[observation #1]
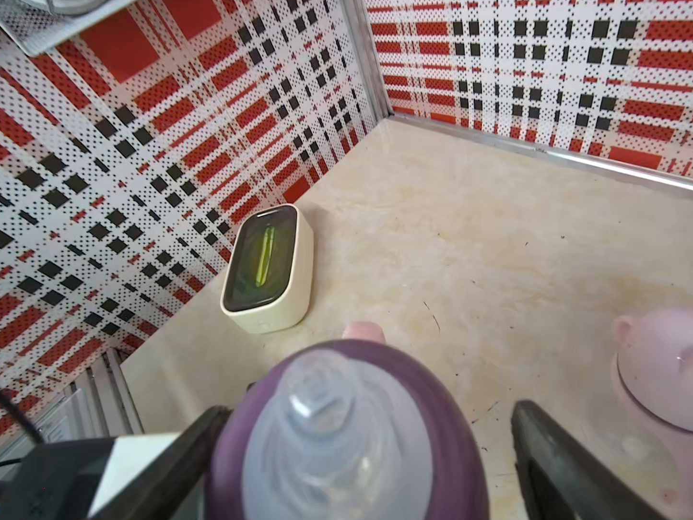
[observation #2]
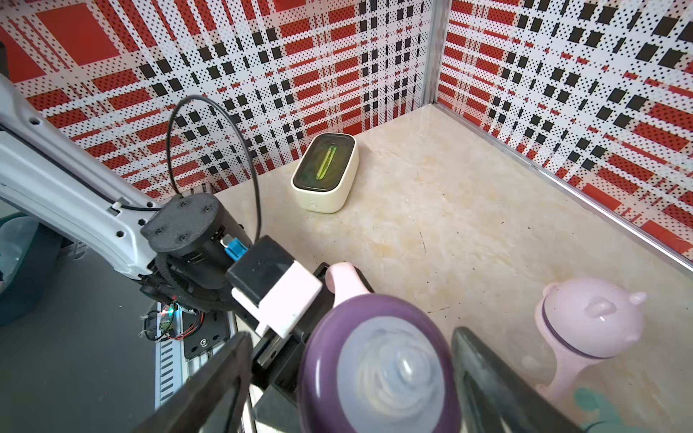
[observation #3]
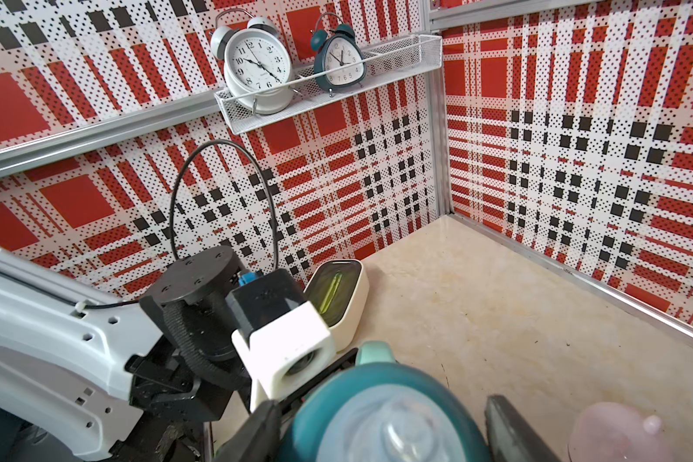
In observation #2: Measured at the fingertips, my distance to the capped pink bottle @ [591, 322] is 266 millimetres.
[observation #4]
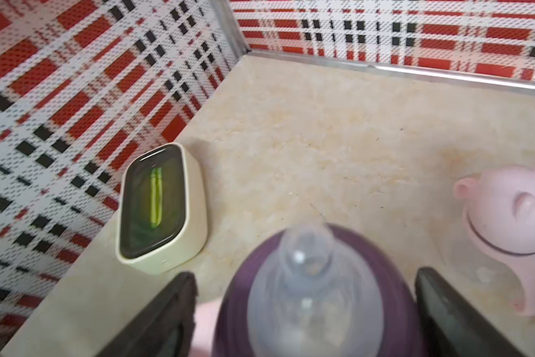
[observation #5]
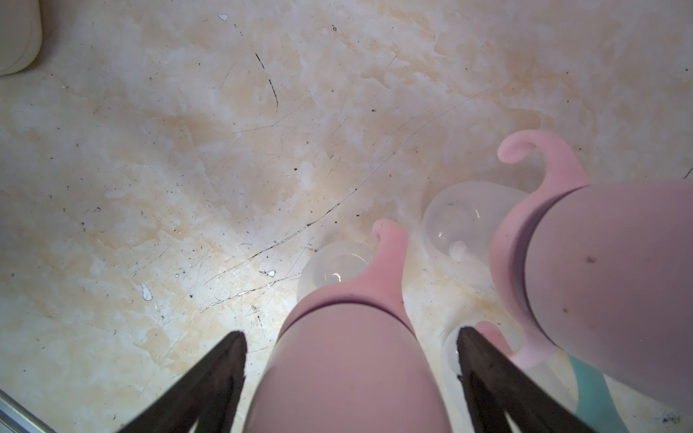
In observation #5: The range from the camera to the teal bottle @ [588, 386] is 131 millimetres.
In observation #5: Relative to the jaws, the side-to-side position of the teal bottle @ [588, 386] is 129 millimetres to the right.
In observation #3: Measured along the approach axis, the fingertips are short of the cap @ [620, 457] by 76 millimetres.
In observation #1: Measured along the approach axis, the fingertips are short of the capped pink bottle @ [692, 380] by 72 millimetres.
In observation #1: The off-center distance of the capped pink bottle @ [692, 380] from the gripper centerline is 184 millimetres to the right.
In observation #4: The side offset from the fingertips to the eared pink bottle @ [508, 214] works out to 169 millimetres to the right.
